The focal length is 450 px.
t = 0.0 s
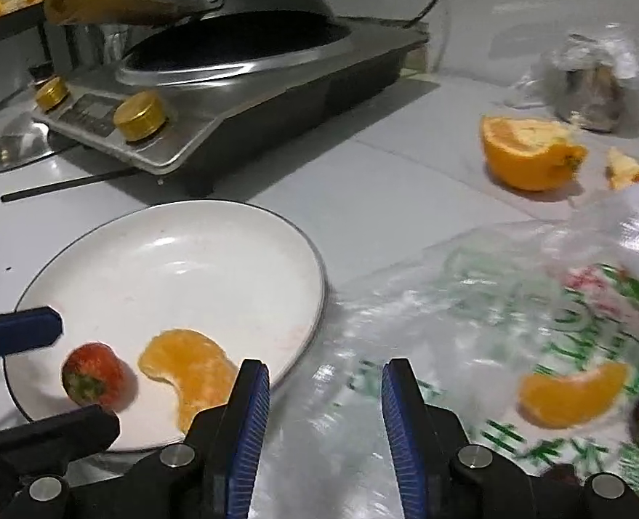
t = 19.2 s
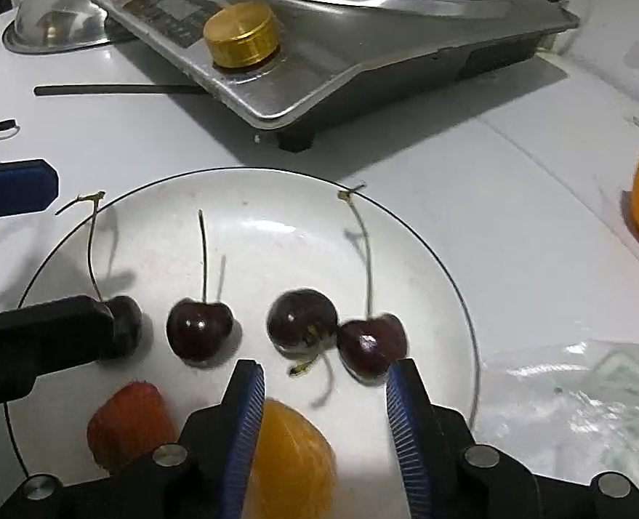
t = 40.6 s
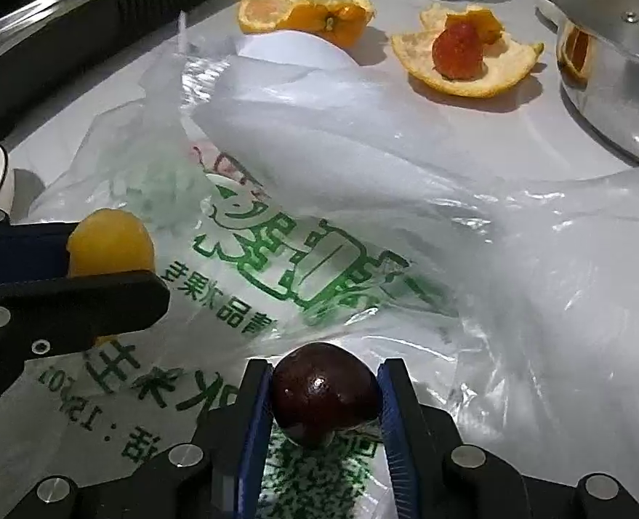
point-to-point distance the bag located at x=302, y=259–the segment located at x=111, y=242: 8.4 centimeters.
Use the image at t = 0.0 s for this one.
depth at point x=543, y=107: 49.3 centimeters.
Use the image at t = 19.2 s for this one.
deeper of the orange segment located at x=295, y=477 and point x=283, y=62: Point x=283, y=62.
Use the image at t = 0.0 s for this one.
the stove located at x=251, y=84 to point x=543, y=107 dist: 37.3 centimeters.
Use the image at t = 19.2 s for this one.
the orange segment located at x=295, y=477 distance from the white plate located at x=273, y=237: 12.1 centimeters.
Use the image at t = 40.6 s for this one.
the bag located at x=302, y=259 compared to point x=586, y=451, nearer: Point x=586, y=451.
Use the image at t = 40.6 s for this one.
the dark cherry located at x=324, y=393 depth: 10.5 centimeters.
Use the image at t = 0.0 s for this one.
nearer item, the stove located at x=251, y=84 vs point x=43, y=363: Point x=43, y=363.
